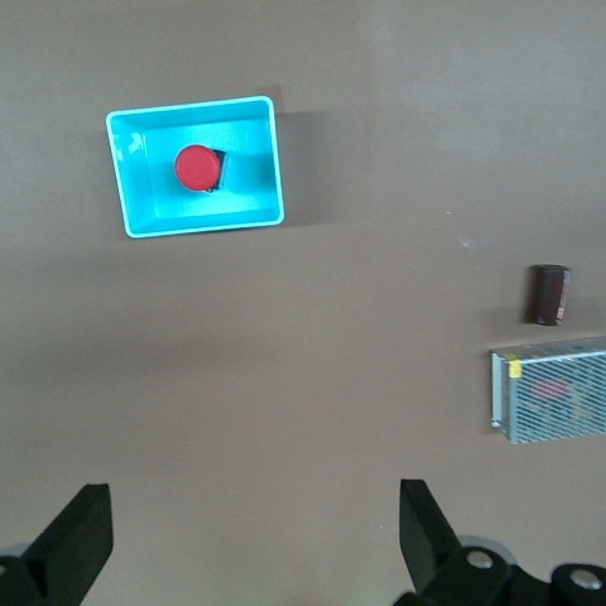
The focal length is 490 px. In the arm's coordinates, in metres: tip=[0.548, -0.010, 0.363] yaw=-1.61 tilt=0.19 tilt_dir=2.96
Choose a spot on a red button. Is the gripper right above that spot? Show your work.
Red button: pixel (197, 160)
Where the gripper would land: (288, 268)
Error right in the picture ≈ -0.075 m
Error up in the picture ≈ 0.112 m
Picture right, in the arm's axes = (cos(yaw), sin(yaw)) = (cos(-1.61), sin(-1.61)) = (-0.039, -0.999)
Picture up, in the arm's axes = (-sin(yaw), cos(yaw)) = (0.999, -0.039)
Move = error right × picture right + error up × picture up = -0.075 × (-0.039, -0.999) + 0.112 × (0.999, -0.039) = (0.115, 0.071) m
Goal = tip + move = (0.548, -0.010) + (0.115, 0.071) = (0.663, 0.061) m
Length of the move = √(0.115² + 0.071²) = 0.135 m
Lined up (within 0.02 m)? 0.135 ≥ 0.02, so no
